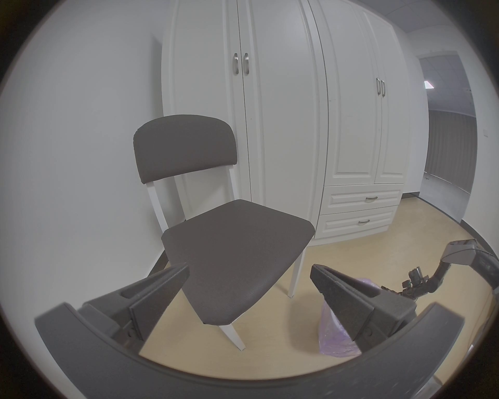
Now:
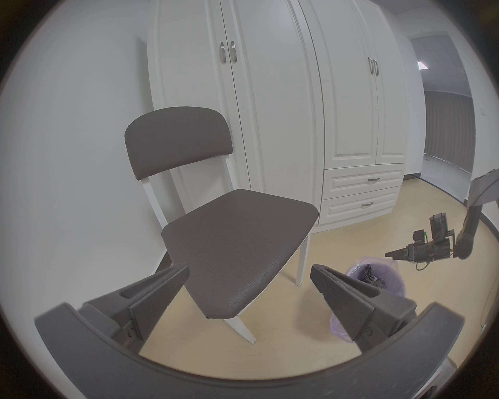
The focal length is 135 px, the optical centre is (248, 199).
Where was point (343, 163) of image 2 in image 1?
[343, 181]
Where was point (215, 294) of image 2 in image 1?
[213, 300]
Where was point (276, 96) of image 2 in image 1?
[283, 112]
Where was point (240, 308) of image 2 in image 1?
[235, 316]
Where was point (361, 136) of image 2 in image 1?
[362, 156]
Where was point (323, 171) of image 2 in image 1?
[323, 188]
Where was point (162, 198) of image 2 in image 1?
[162, 200]
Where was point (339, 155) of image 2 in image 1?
[339, 172]
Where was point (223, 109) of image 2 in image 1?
[232, 120]
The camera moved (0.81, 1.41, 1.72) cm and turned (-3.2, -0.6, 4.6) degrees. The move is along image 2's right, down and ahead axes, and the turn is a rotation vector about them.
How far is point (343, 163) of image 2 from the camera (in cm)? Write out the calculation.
In image 1: (343, 181)
Lens distortion: too large to triangulate
Depth ≈ 63.2 cm
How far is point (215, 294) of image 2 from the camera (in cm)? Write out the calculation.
In image 1: (213, 300)
Lens distortion: too large to triangulate
Depth ≈ 19.2 cm
